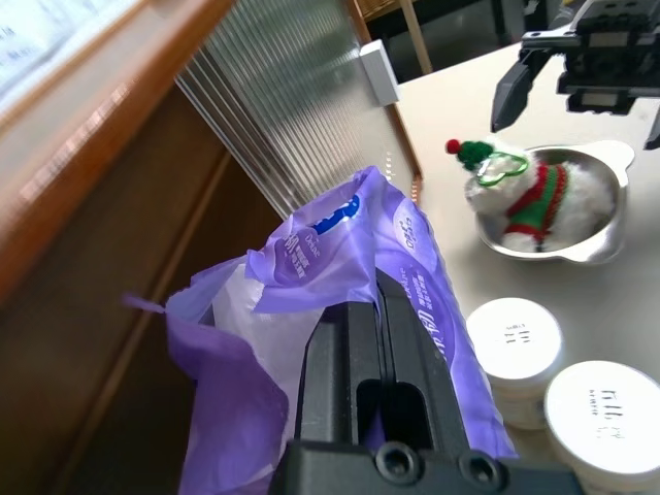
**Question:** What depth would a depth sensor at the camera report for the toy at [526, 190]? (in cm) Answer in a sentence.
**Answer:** From the viewpoint of this photo, the toy at [526, 190] is 37.4 cm away.

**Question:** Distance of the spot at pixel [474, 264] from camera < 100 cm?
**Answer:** yes

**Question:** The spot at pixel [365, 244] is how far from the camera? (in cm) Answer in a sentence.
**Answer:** The distance from the camera to the spot at pixel [365, 244] is 10.7 cm.

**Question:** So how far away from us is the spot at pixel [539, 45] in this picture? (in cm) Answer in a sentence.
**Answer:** Seen from the camera, the spot at pixel [539, 45] lies at a depth of 28.3 cm.

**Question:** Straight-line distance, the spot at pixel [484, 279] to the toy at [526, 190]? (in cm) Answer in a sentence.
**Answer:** The vector from the spot at pixel [484, 279] to the toy at [526, 190] has a length of 9.2 cm.

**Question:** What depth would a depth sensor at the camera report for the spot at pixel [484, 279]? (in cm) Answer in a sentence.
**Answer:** The range from the camera to the spot at pixel [484, 279] is 39.3 cm.

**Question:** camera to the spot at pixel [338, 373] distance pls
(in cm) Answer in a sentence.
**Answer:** From the look of it, the spot at pixel [338, 373] is 7.1 cm from the camera.

